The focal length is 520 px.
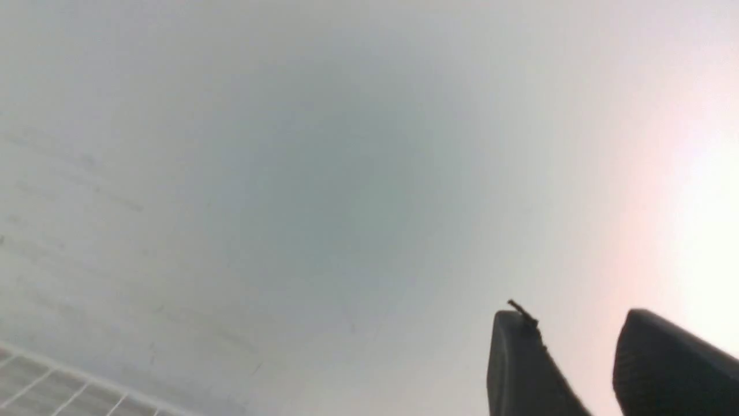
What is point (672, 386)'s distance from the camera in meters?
0.098

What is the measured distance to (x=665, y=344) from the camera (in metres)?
0.100

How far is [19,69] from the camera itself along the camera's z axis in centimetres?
26.4

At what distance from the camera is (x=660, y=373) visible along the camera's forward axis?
0.101 metres

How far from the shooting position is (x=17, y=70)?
264 millimetres

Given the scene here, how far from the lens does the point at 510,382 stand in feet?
0.275

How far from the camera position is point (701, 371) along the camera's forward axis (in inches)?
3.55

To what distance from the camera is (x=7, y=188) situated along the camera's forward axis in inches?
10.83
